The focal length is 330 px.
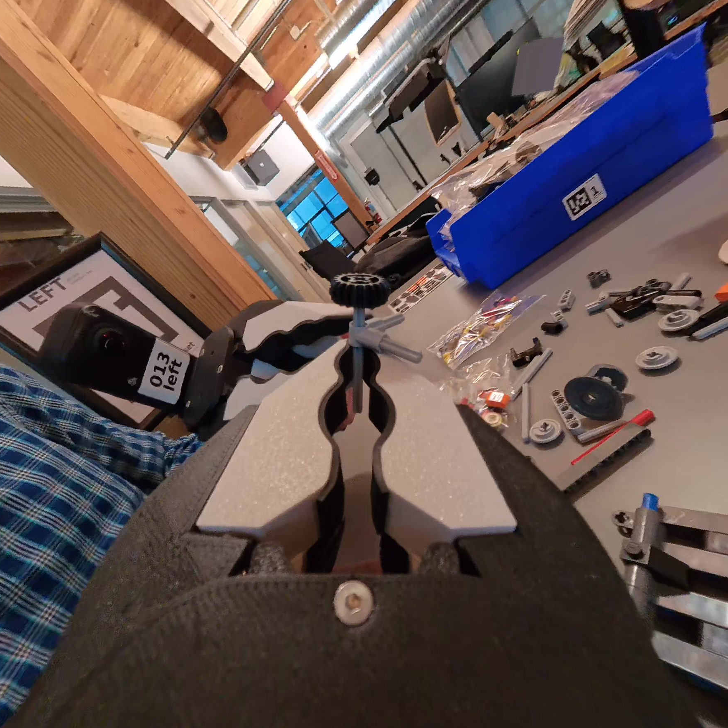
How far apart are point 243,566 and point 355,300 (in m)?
0.080

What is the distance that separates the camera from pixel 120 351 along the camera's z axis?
0.198 metres

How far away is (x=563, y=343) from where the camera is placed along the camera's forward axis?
0.266m

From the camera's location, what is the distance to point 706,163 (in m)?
0.339

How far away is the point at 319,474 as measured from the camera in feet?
0.240

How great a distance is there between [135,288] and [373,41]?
614.7 centimetres

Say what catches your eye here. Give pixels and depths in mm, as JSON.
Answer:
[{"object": "black gear", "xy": [358, 289], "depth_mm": 110}, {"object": "grey axle assembly", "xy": [358, 346], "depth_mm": 123}, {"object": "parts bag", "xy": [482, 324], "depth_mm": 359}, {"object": "blue bin", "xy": [583, 204], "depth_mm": 396}]

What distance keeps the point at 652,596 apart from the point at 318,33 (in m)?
5.163

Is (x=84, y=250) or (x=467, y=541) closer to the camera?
(x=467, y=541)

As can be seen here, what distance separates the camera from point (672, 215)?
307mm

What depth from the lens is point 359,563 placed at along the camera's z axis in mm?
224

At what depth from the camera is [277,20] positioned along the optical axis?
380.5 centimetres

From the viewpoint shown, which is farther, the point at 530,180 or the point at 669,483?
the point at 530,180

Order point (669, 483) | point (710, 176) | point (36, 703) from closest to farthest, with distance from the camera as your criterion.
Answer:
point (36, 703), point (669, 483), point (710, 176)

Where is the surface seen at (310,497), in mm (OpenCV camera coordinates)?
(-11, 28, 68)

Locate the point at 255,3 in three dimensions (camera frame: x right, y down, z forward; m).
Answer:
(-1.160, -3.824, 3.629)

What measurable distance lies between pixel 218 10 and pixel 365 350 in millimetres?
5096

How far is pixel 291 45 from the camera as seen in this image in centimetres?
419.0
